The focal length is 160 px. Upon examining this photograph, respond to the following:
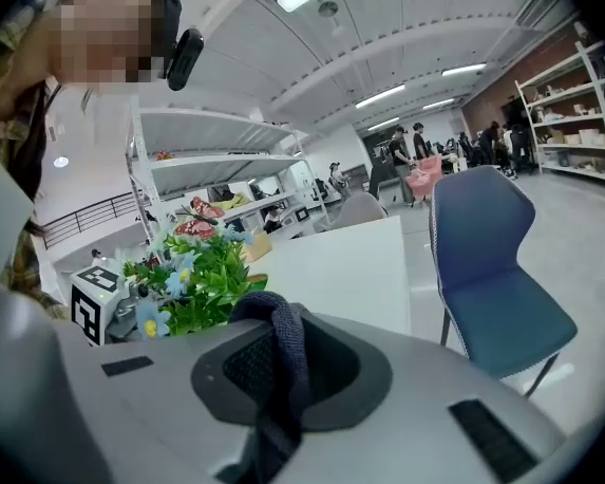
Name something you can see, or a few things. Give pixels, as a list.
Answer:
- dark blue knit cloth [285,345]

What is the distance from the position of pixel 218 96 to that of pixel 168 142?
4.164ft

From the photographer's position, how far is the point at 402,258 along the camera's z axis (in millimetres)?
247

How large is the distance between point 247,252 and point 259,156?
3.958 feet

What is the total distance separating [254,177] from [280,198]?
2.721 feet

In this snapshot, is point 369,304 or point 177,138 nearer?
point 369,304

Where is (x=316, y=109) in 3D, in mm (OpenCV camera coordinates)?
(385, -3385, 3342)

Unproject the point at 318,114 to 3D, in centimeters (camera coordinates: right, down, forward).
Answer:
(47.1, -350.2, 366.1)

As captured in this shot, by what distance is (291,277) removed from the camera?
349mm

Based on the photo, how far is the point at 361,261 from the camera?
29.7 centimetres

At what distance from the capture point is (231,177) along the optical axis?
64.26 inches

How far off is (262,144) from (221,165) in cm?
117.2

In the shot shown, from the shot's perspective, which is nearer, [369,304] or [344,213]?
[369,304]

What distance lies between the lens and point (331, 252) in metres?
0.401

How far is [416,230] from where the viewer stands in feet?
6.342

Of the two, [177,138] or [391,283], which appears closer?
[391,283]

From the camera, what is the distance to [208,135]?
4.111ft

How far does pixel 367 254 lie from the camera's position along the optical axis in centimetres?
31.6
